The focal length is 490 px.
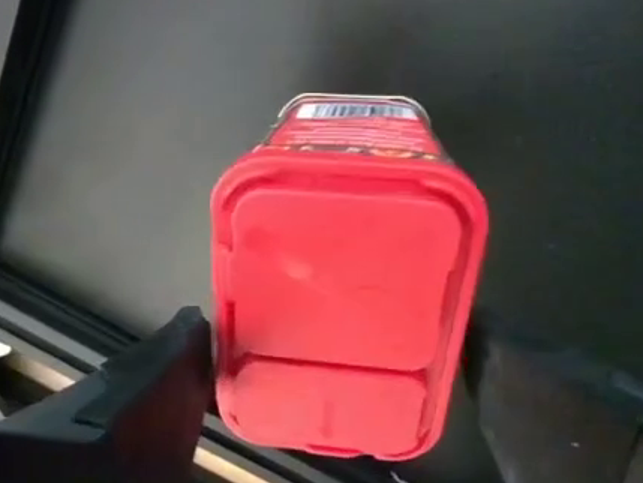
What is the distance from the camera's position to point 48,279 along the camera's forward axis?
19.7 centimetres

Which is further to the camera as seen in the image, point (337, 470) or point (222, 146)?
point (337, 470)

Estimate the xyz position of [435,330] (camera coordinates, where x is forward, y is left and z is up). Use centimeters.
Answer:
(8.9, -2.0, -1.6)

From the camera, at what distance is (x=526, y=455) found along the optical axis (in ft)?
0.269

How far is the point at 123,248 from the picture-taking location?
188 millimetres

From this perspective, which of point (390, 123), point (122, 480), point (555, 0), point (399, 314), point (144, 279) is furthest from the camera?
point (144, 279)

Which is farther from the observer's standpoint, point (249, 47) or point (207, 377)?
point (249, 47)

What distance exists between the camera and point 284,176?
83mm

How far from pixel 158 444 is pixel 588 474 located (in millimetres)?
61

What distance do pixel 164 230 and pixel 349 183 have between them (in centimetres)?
12.1

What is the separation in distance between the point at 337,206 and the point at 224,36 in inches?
3.99

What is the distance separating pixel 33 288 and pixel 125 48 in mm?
105

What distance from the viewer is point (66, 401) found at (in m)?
0.062

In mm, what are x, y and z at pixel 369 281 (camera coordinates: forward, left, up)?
(86, -8, -7)

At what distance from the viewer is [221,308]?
0.090 m

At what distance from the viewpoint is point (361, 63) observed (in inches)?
6.13

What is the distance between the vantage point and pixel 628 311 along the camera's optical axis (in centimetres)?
18.3

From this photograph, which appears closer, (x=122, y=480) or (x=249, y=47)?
(x=122, y=480)

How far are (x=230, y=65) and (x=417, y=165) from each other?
0.328ft

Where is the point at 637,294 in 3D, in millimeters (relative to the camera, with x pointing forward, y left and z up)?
(180, -113, -19)

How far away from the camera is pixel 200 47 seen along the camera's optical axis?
157mm

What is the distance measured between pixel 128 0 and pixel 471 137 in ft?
0.393

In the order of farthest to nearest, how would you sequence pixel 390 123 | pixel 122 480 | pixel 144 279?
pixel 144 279
pixel 390 123
pixel 122 480
